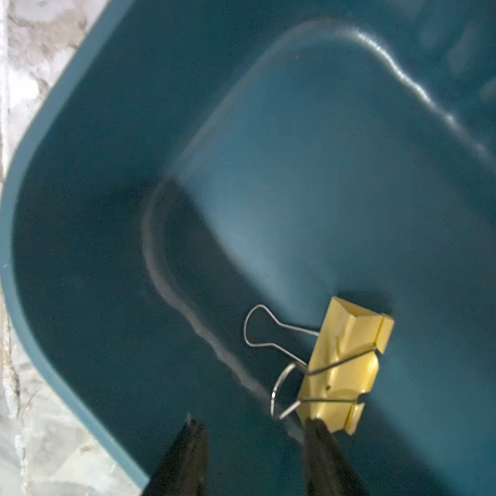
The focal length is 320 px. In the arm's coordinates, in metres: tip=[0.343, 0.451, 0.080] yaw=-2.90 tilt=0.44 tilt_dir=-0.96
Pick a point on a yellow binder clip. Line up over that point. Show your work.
Yellow binder clip: at (340, 372)
Where the gripper would land: (277, 364)
Offset right in the image ≈ 0.027 m
Offset up in the image ≈ 0.003 m
Image right, in the arm's axes = (cos(yaw), sin(yaw)) = (cos(-2.90), sin(-2.90)) = (-0.971, -0.239)
Image up, in the arm's axes = (-sin(yaw), cos(yaw)) = (0.239, -0.971)
Move = offset right × image right + offset up × image up = 0.027 × (-0.971, -0.239) + 0.003 × (0.239, -0.971) = (-0.026, -0.009) m
Goal = tip + move = (0.343, 0.451) + (-0.026, -0.009) = (0.317, 0.442) m
Distance to move = √((-0.026)² + (-0.009)²) = 0.028 m
Lined up before the move (within 0.02 m)? 0.028 ≥ 0.02, so no
